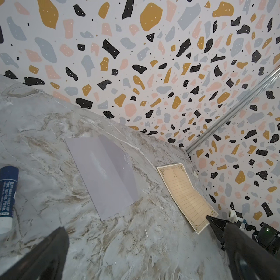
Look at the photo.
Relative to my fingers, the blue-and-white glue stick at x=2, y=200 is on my left.
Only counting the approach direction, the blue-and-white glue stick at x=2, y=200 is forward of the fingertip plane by 11.9 cm.
